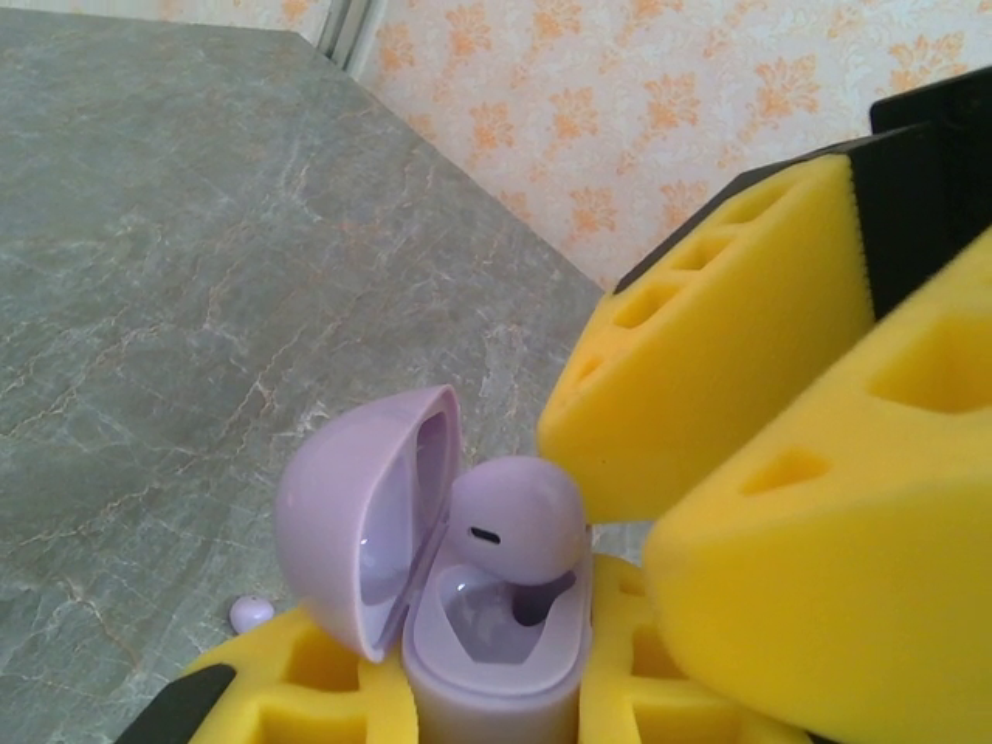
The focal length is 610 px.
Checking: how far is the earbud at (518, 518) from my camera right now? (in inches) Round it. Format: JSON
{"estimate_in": 3}
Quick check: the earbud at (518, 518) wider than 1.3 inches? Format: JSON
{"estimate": false}
